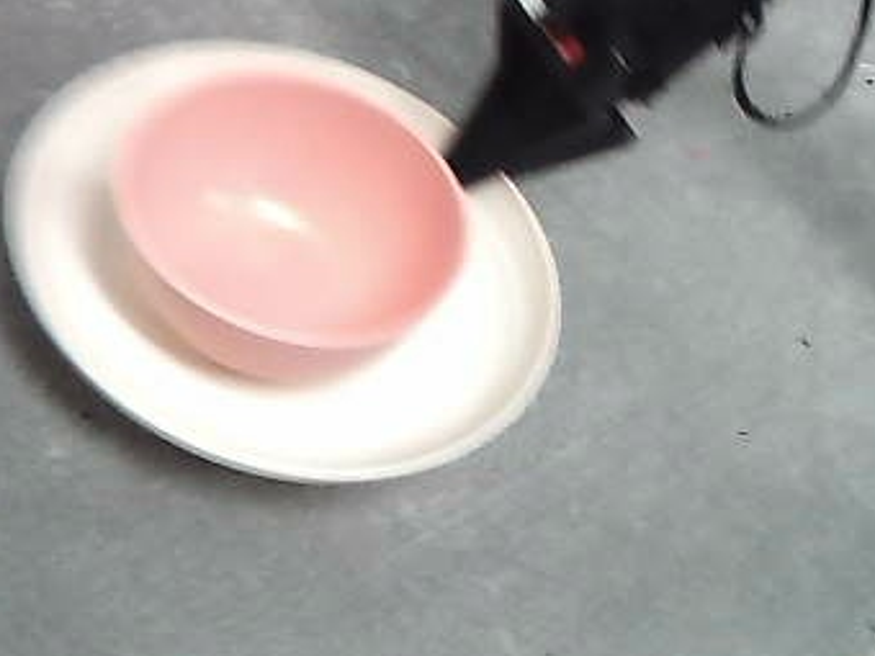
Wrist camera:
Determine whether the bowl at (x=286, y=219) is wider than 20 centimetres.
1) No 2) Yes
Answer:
1)
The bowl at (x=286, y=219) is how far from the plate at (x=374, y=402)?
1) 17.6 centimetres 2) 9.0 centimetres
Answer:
2)
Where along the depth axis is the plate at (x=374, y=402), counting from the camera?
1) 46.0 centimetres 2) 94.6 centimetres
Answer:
1)
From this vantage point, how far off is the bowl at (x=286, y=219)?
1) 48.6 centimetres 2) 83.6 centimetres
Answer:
1)
